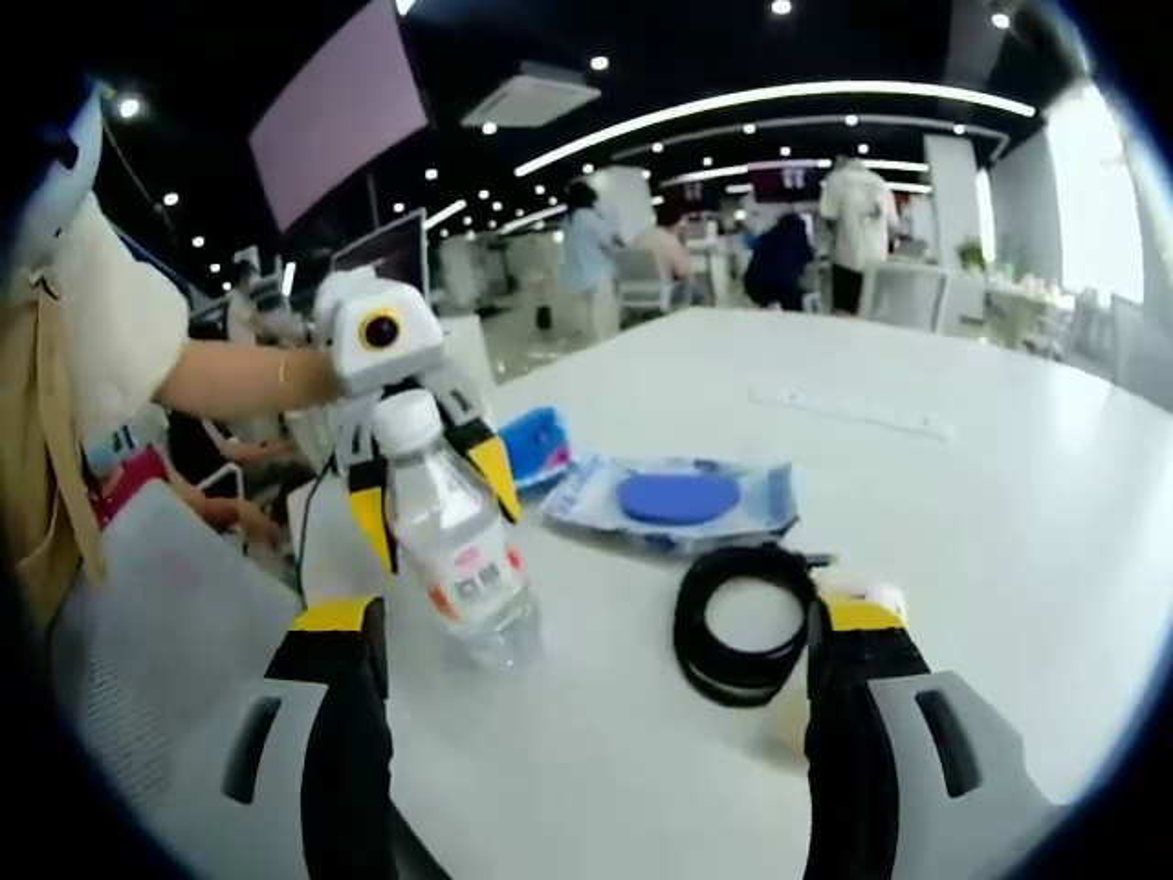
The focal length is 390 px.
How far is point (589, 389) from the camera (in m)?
0.642
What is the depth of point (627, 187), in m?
4.544
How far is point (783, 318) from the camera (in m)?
0.921
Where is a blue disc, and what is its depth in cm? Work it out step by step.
Position in the image: (662, 499)
Opposite edges: (618, 499), (739, 499)
Apparent size = 739 − 618 = 121 px
Actual size ≈ 10.4 cm
Depth = focal length × actual size / apparent size = 390 × 10.4 / 121 = 33.5 cm
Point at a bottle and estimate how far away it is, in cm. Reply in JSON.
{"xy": [442, 512], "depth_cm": 16.1}
